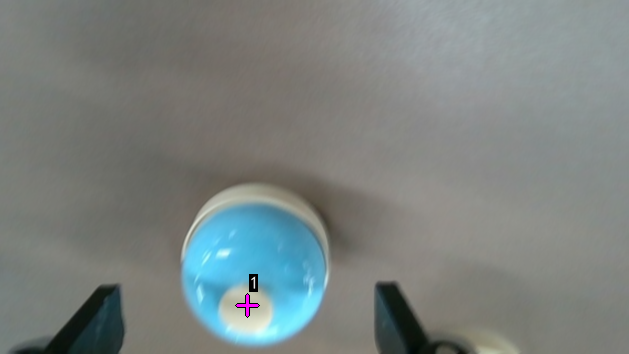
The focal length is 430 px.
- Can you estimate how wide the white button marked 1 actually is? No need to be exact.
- about 0.02 m
